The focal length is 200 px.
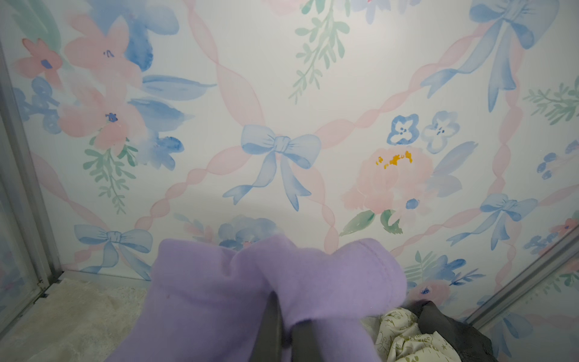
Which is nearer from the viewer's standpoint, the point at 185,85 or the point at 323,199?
the point at 185,85

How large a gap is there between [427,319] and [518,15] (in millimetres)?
613

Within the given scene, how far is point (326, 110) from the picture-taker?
1.133 feet

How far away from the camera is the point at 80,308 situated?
38.4 cm

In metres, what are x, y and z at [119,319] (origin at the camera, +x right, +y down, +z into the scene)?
(-0.318, 0.241, 0.389)

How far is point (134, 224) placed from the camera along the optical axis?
0.408 m

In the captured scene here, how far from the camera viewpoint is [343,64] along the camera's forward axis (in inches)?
12.45

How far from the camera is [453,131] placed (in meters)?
0.383

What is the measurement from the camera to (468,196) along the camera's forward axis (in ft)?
1.500

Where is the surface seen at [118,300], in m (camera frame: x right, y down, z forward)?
(-0.341, 0.218, 0.413)

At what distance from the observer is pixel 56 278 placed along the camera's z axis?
1.421 feet

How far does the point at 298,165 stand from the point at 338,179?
0.289 feet

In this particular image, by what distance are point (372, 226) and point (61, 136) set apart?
0.601 metres

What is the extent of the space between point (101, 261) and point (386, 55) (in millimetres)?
668

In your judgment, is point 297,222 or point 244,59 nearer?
point 244,59

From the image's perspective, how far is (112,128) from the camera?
324mm

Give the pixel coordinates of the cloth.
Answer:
(219, 298)

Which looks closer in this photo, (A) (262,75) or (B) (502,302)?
(A) (262,75)
